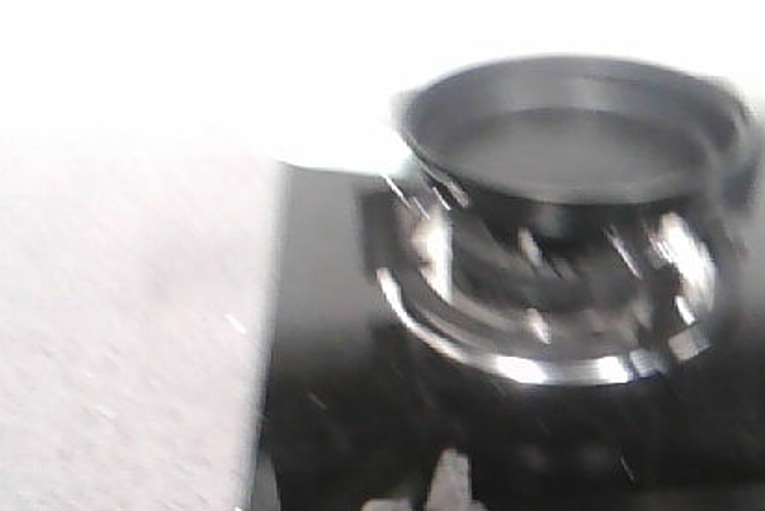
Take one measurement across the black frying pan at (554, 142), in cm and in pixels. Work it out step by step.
True span: about 15.4 cm
Edge pixels: (416, 156), (756, 134)
Span in the image = sqrt((756 - 416)^2 + (156 - 134)^2) = 341 px
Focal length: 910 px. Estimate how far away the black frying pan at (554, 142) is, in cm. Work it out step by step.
Distance from the camera = focal length * true span / span in the image = 910 * 15.4 / 341 = 41.1 cm
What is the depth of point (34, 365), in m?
0.44
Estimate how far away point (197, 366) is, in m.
0.43
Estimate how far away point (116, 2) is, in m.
0.64
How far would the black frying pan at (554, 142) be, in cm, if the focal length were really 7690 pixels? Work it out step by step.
Distance from the camera = focal length * true span / span in the image = 7690 * 15.4 / 341 = 347.3 cm
